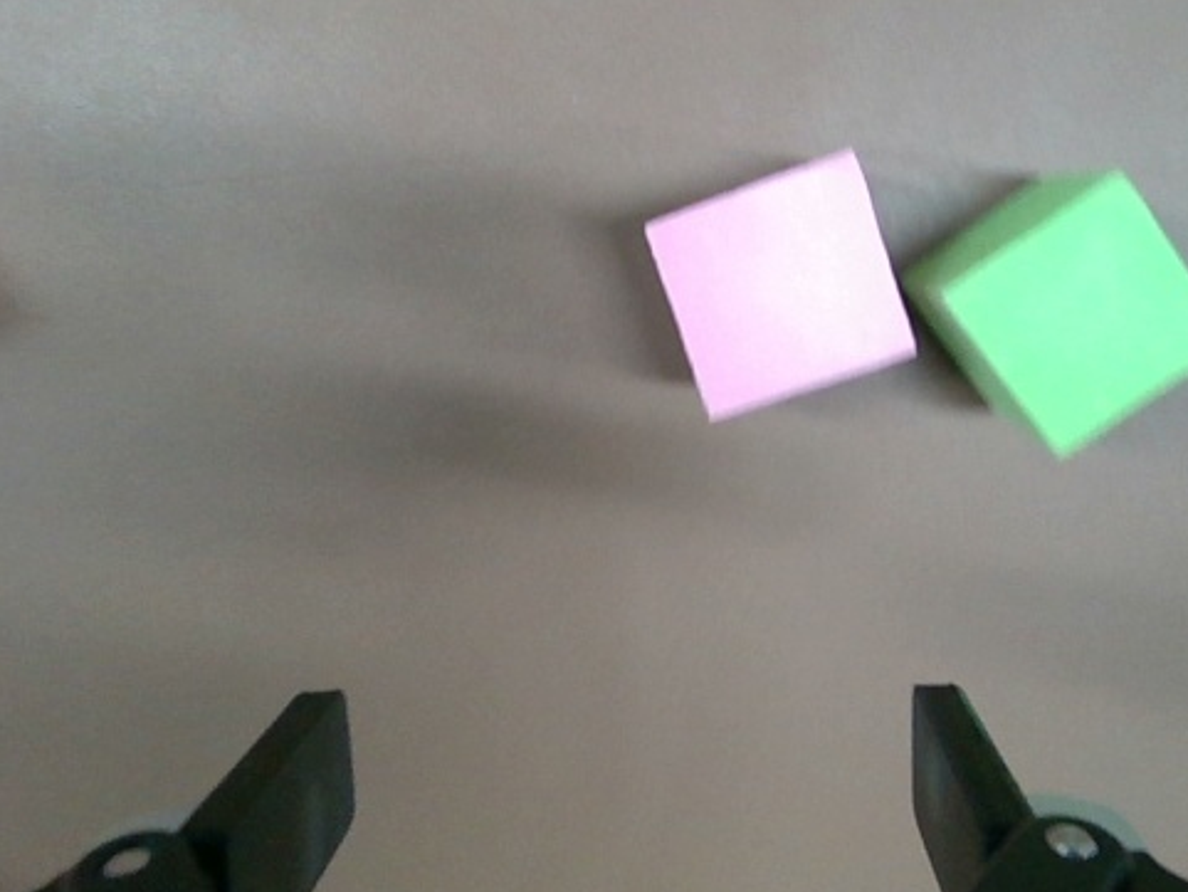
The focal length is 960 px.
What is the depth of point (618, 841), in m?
0.356
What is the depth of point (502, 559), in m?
0.342
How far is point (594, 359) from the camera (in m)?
0.333
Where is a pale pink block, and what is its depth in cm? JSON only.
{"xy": [776, 275], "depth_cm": 26.8}
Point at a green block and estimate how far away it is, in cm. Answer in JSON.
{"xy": [1063, 300], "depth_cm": 26.9}
